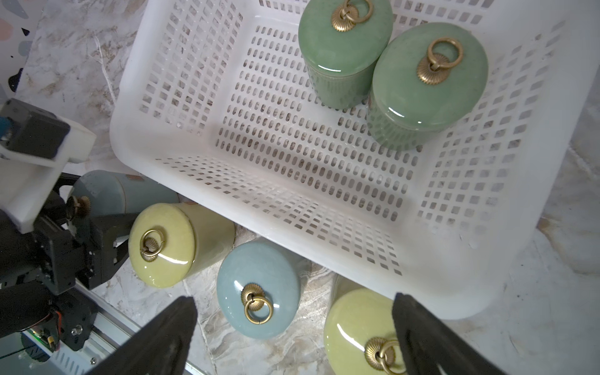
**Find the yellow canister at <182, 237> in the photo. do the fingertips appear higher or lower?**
lower

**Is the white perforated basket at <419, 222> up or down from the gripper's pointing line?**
down

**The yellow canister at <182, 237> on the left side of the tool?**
yes

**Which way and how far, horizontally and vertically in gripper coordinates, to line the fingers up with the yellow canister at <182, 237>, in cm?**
10.9 left, then 4.2 down

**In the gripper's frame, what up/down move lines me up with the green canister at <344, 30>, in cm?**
11.7 up

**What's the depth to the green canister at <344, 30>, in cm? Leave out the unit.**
17.0

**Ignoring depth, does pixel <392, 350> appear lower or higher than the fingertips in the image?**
lower

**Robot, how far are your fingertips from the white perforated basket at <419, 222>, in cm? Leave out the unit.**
17.8

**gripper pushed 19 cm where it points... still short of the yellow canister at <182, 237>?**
no

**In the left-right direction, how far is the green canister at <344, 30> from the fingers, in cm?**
3.8 right

